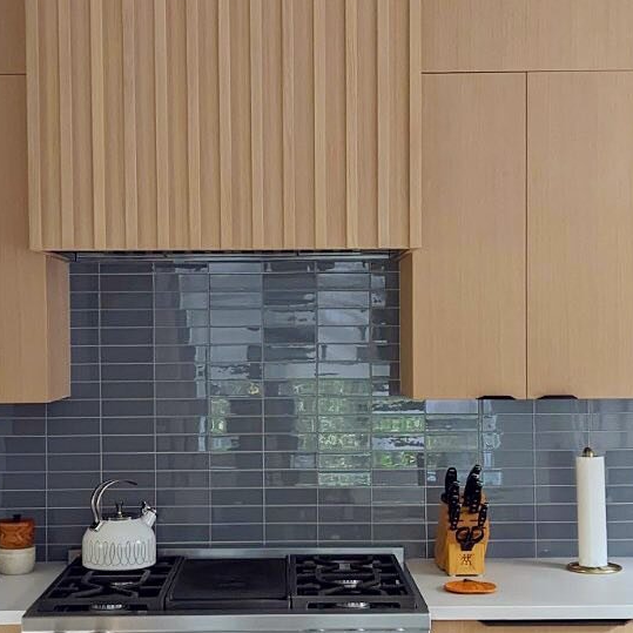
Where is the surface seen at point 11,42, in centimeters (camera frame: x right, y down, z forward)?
(-72, -64, 303)

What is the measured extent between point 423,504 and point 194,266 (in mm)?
878

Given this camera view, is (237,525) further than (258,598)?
Yes

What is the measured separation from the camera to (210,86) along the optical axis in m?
3.01

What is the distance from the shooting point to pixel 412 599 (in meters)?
2.87

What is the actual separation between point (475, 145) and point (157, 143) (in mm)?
749

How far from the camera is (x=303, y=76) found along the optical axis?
3.02 m

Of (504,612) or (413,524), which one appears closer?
(504,612)

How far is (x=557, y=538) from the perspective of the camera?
11.1ft

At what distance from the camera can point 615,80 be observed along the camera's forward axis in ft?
10.1

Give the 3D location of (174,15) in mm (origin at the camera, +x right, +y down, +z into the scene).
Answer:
(-330, -697, 3008)

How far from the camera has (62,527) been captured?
337 centimetres

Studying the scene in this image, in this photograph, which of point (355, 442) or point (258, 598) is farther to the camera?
point (355, 442)

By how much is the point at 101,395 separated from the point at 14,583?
0.55 meters

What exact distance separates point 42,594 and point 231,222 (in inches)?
38.2

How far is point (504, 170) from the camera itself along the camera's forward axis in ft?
10.1

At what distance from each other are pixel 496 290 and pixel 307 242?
0.47m

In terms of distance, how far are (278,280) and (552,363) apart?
30.3 inches

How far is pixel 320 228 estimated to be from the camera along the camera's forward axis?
3023 mm

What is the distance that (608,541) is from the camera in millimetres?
3395

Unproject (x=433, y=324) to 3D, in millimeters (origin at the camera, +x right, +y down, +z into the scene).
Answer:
(280, 20, 3066)
